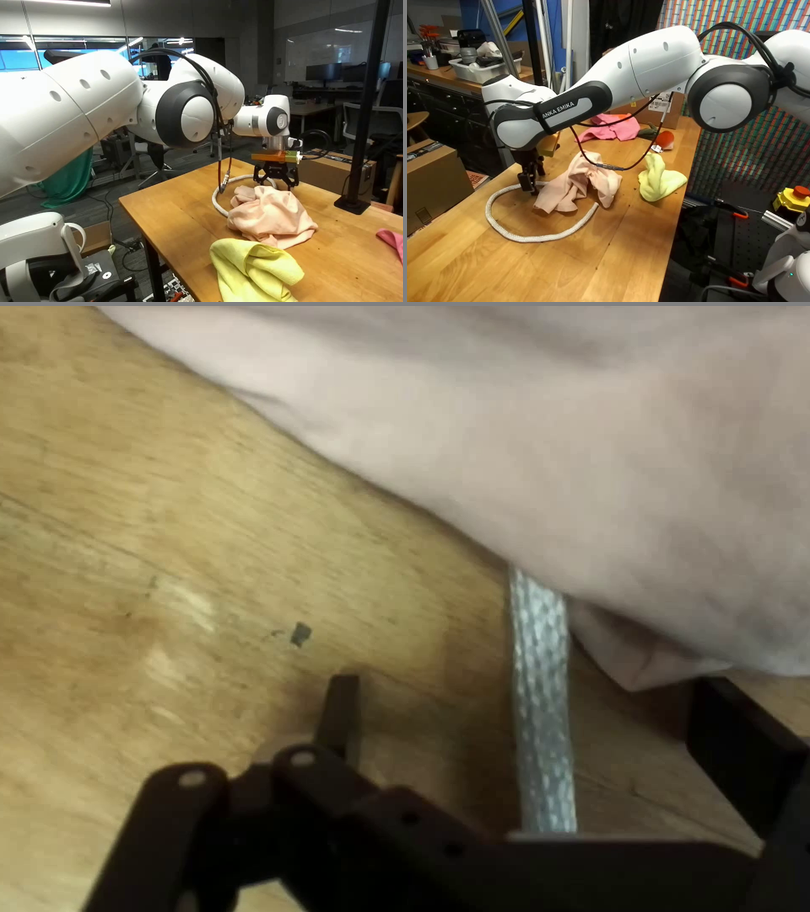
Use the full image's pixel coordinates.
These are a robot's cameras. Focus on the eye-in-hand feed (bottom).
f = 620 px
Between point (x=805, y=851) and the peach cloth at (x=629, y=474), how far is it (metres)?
That's roughly 0.078 metres.
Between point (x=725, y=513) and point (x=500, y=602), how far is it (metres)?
That's roughly 0.055 metres.
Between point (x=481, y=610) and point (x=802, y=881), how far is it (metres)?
That's roughly 0.094 metres.
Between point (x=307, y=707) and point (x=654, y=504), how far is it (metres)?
That's roughly 0.099 metres.
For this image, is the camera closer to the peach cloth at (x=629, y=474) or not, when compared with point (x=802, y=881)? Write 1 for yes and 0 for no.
0
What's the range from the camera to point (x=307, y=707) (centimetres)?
Point (x=307, y=707) sits about 16.5 centimetres away.
